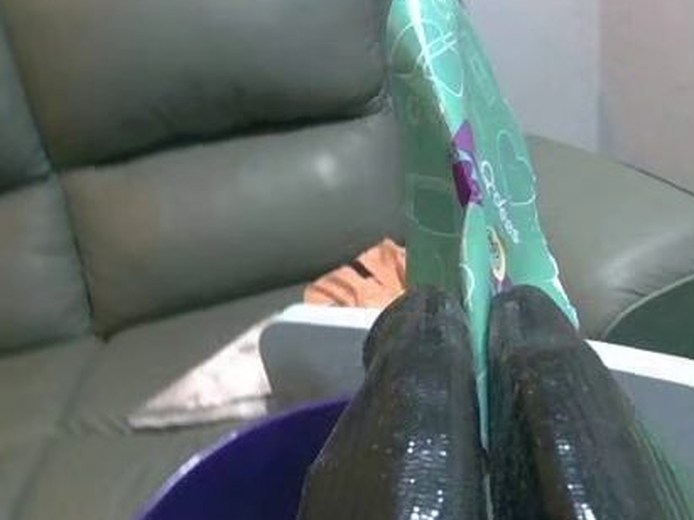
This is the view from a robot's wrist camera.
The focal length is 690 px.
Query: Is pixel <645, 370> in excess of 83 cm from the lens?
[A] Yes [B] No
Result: B
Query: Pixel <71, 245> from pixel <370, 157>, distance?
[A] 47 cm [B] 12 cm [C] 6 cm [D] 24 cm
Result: A
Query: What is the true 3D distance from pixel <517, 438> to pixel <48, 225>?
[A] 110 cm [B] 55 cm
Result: A
